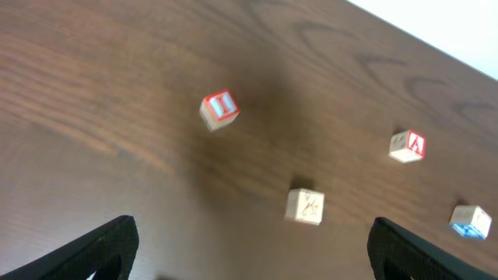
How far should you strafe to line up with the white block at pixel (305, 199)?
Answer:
right 5.8 cm
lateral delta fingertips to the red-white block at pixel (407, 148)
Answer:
right 20.7 cm
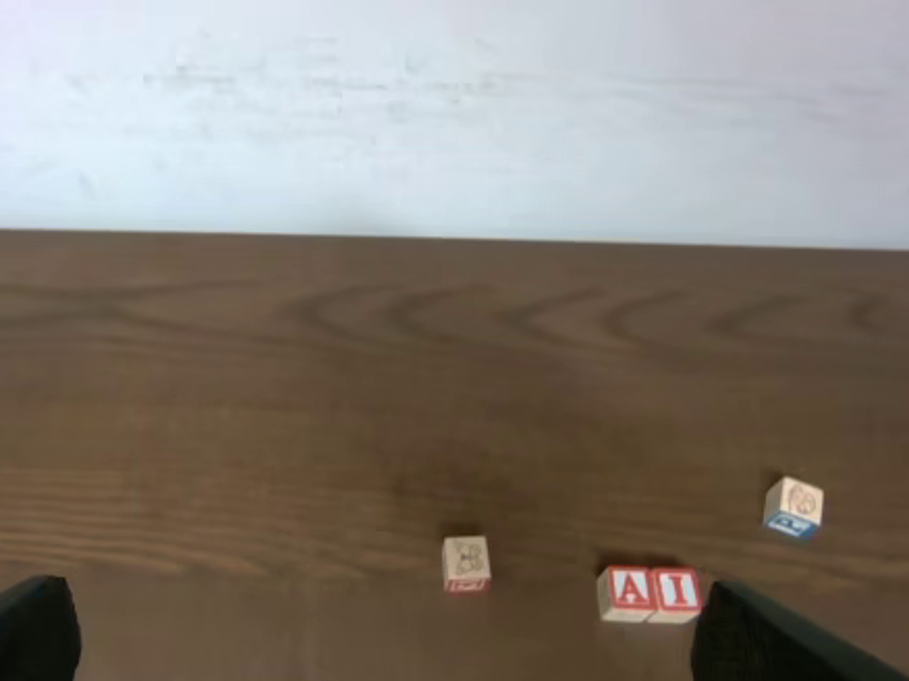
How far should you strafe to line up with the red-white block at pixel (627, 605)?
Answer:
right 16.9 cm
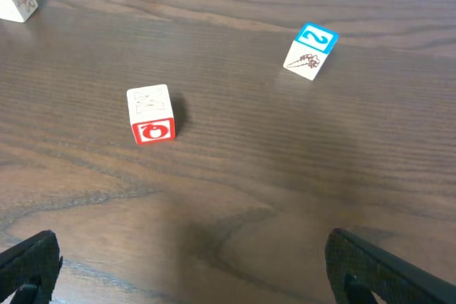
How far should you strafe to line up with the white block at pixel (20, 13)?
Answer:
left 16.8 cm
